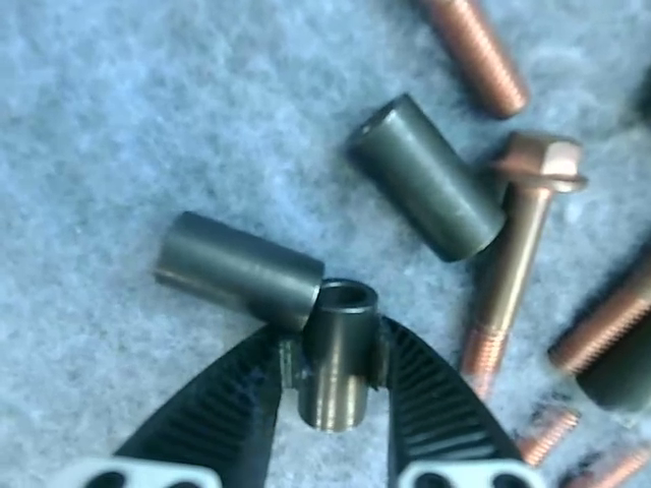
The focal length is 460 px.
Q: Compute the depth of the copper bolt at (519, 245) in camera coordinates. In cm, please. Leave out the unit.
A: 9.7
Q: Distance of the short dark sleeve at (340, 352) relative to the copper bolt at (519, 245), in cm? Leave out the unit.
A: 4.5
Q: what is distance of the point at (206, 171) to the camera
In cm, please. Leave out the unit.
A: 9.2
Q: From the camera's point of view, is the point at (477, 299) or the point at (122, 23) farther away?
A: point at (477, 299)
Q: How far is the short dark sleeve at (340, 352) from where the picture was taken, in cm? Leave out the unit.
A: 10.3
